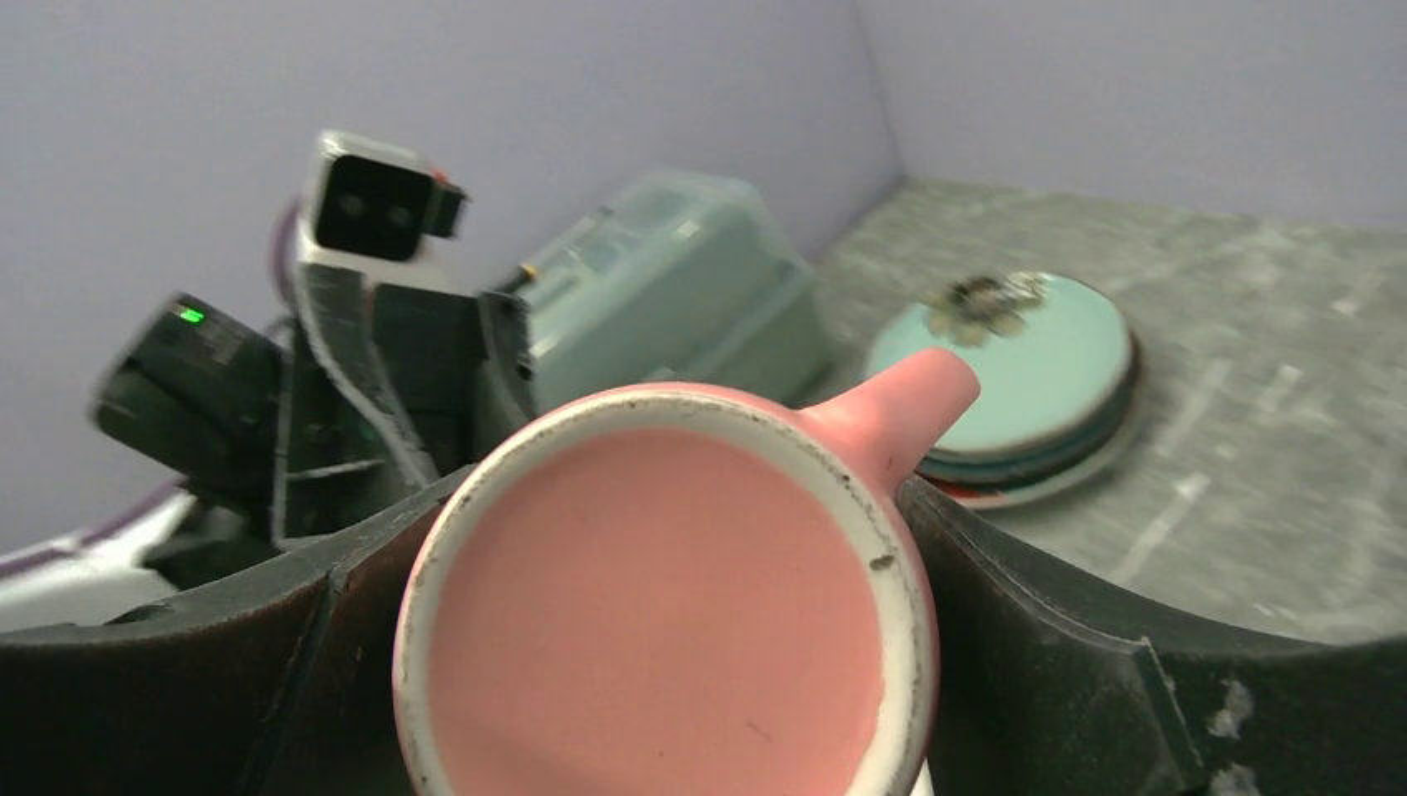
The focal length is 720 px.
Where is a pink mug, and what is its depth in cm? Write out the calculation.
Position in the image: (666, 629)
Opposite edges: (412, 572), (923, 572)
Size in the image = 923 - 412 = 511 px
True size ≈ 5.7 cm
Distance = focal length * true size / size in the image = 720 * 5.7 / 511 = 8.0 cm
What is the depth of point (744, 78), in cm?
79.4
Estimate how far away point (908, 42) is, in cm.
80.6
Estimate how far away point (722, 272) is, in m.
0.63
